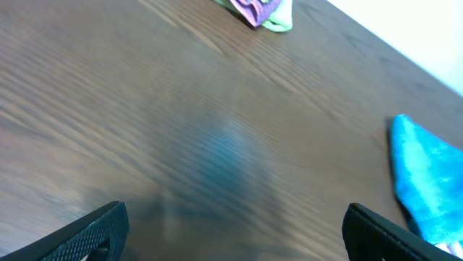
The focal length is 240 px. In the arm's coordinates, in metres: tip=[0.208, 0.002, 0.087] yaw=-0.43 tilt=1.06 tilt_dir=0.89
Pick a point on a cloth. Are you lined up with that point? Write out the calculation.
Cloth: pixel (427, 159)
Spot straight below the gripper: (175, 241)
Error right in the image ≈ 0.339 m
Error up in the image ≈ 0.121 m
Image right, in the arm's axes = (cos(yaw), sin(yaw)) = (cos(-0.43), sin(-0.43)) = (0.909, -0.417)
Image up, in the arm's axes = (-sin(yaw), cos(yaw)) = (0.417, 0.909)
Move = error right · image right + error up · image up = 0.339 · (0.909, -0.417) + 0.121 · (0.417, 0.909) = (0.359, -0.031) m
Target = tip + move = (0.208, 0.002) + (0.359, -0.031) = (0.567, -0.029) m
Length of the move = √(0.359² + (-0.031)²) = 0.360 m
Lined up (within 0.02 m)? 0.360 ≥ 0.02, so no
